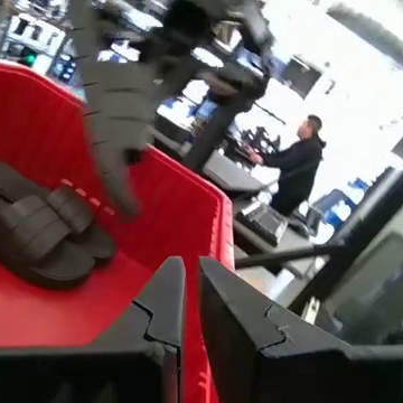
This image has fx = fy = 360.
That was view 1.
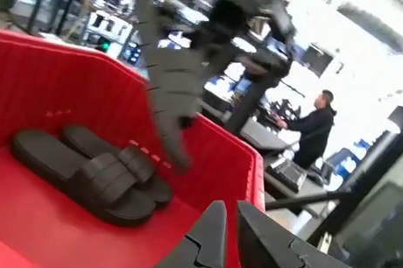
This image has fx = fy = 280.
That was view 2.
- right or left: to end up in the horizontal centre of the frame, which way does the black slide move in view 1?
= right
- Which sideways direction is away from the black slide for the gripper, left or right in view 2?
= right
